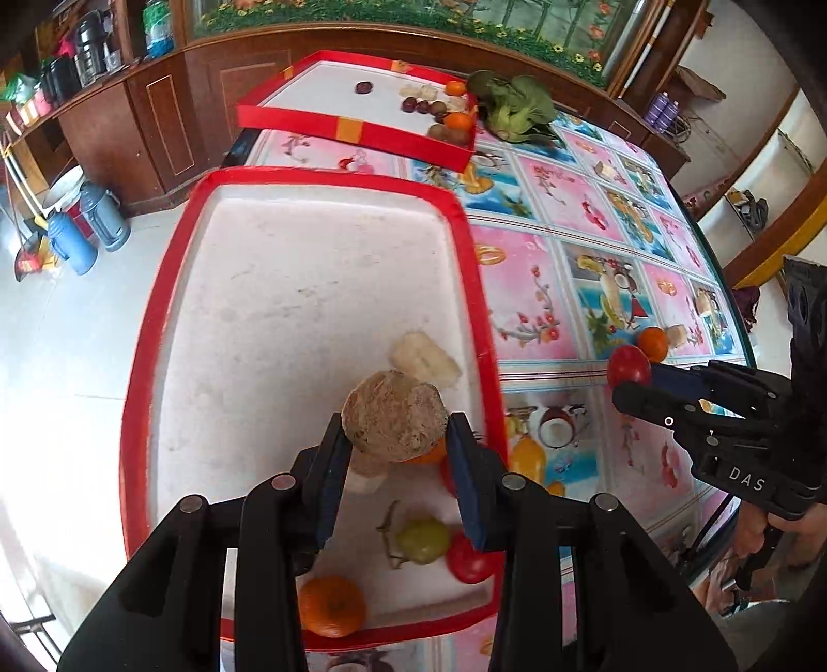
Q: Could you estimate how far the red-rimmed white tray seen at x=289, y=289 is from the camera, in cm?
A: 19.8 cm
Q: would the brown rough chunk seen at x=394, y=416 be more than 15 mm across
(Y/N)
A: Y
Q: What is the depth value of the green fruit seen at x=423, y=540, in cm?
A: 13.7 cm
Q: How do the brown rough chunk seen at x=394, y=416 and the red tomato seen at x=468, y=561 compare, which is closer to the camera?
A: the brown rough chunk
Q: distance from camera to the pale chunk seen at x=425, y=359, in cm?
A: 17.1 cm
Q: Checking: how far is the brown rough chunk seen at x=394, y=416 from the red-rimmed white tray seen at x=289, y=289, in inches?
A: 5.1 in
